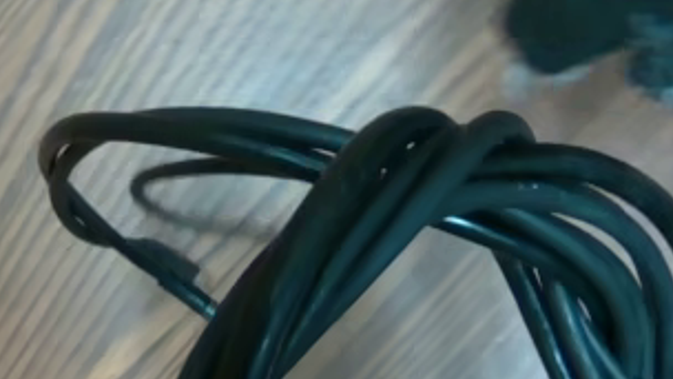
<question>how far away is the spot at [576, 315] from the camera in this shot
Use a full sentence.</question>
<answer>From where the picture was taken, the spot at [576, 315] is about 0.11 metres away.</answer>
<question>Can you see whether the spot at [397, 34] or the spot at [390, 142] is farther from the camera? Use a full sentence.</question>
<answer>In terms of distance to the camera, between the spot at [397, 34] and the spot at [390, 142] the larger belongs to the spot at [397, 34].</answer>
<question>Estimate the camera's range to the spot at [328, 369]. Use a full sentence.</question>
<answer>The camera sees the spot at [328, 369] at a depth of 0.30 metres.</answer>
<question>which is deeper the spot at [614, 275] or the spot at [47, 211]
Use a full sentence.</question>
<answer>Given the spot at [614, 275] and the spot at [47, 211], the farther one from the lens is the spot at [47, 211].</answer>
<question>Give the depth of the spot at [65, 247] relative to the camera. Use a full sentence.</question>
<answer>The camera sees the spot at [65, 247] at a depth of 0.29 metres.</answer>
